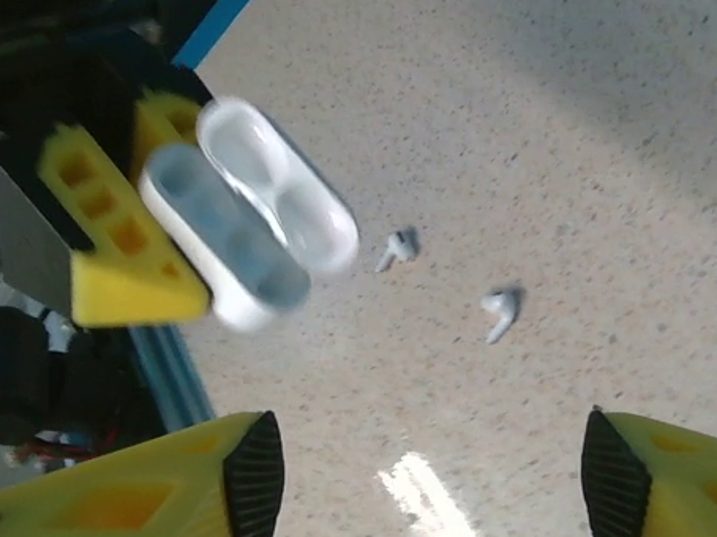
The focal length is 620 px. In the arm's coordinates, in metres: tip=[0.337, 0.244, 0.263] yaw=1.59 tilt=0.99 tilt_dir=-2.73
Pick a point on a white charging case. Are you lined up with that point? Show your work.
White charging case: at (253, 215)
Spot straight below the gripper: (702, 473)
Error right in the picture: about -0.077 m
Error up in the picture: about 0.067 m
Picture right, in the arm's axes = (cos(yaw), sin(yaw)) = (cos(1.59), sin(1.59)) = (-0.019, 1.000)
Picture up, in the arm's axes = (-sin(yaw), cos(yaw)) = (-1.000, -0.019)
Move = error right * picture right + error up * picture up = -0.077 * (-0.019, 1.000) + 0.067 * (-1.000, -0.019) = (-0.066, -0.078) m
Target = tip + move = (0.337, 0.244) + (-0.066, -0.078) = (0.271, 0.166) m
Distance to move = sqrt((-0.066)^2 + (-0.078)^2) = 0.102 m
Lined up (within 0.02 m)? 0.102 >= 0.02, so no
